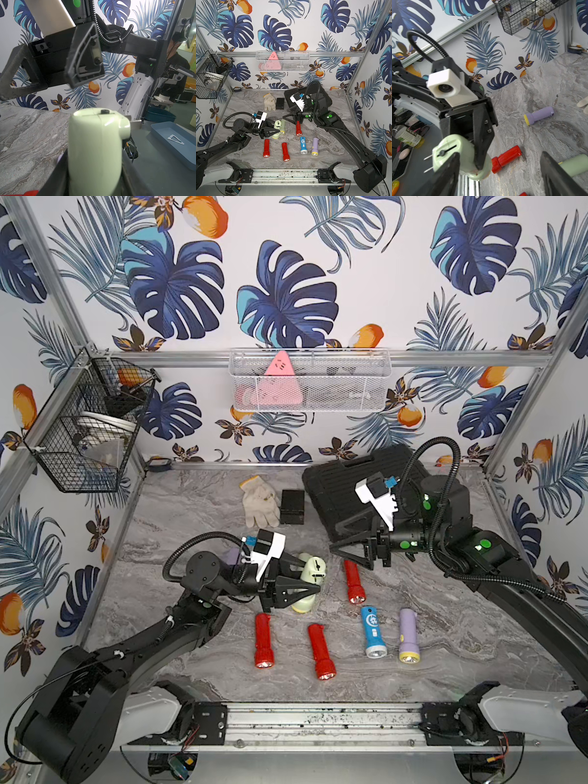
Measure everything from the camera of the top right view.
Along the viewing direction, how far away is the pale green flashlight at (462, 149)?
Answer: Around 12.6 centimetres.
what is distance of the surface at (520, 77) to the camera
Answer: Close to 78.6 centimetres.
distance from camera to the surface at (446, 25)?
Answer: I'd estimate 55.6 centimetres.
